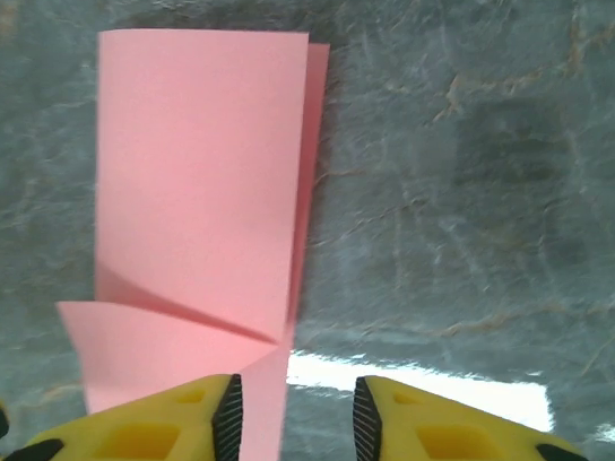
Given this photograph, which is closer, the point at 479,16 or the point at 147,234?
the point at 479,16

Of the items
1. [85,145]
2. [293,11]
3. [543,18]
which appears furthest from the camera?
[85,145]

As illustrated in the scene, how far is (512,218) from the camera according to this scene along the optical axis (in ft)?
0.411

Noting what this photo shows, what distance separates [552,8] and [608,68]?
21mm

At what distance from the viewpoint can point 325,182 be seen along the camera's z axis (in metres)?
0.145

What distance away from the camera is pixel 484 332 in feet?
0.439

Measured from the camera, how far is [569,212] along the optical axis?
12.0 centimetres

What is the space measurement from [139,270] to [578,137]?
16.1cm

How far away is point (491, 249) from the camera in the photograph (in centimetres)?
12.9

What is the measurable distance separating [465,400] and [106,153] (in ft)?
0.533

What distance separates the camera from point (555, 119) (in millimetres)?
117

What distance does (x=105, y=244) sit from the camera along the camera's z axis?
18.8 cm

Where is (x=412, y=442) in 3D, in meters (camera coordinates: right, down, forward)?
(0.015, 0.031, 0.065)

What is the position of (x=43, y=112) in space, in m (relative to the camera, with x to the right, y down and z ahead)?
(-0.116, -0.052, 0.190)

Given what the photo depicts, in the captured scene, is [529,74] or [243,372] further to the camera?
[243,372]

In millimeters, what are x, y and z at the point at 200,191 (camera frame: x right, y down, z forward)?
(-40, -15, 165)

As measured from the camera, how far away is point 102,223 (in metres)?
0.187

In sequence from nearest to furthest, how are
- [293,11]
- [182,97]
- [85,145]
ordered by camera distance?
[293,11]
[182,97]
[85,145]

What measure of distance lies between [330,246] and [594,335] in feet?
0.260

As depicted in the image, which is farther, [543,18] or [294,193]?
[294,193]

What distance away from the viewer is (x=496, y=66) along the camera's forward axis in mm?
120

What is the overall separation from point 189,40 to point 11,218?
13.2 centimetres

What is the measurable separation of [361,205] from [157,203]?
0.083 meters
